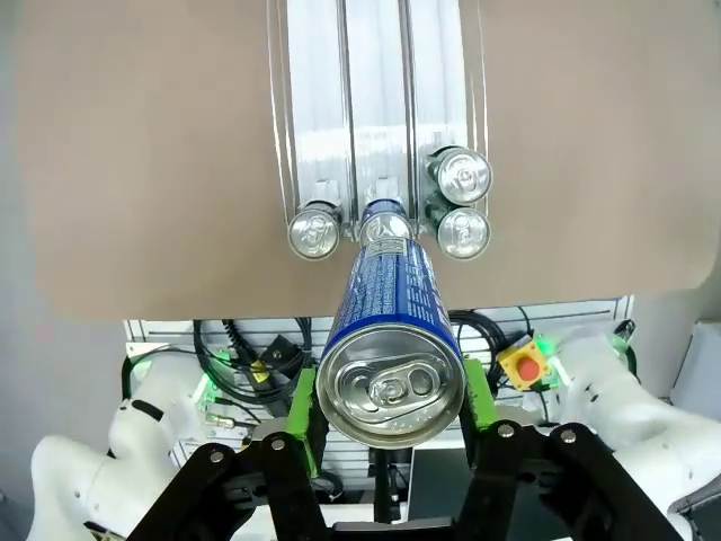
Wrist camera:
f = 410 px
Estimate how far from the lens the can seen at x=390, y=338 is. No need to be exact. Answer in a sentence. Looking through the camera, the can seen at x=390, y=338 is about 5 in away.
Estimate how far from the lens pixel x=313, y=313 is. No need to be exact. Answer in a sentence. Looking through the camera, pixel x=313, y=313 is about 22 in away.
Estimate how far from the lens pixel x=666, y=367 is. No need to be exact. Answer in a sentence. Looking through the camera, pixel x=666, y=367 is about 61 in away.
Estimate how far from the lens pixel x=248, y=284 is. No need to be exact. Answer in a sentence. Looking through the camera, pixel x=248, y=284 is about 22 in away.
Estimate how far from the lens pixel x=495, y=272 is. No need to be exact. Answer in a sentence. Looking through the camera, pixel x=495, y=272 is about 21 in away.
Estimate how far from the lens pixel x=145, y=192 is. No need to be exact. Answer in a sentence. Looking through the camera, pixel x=145, y=192 is about 20 in away.
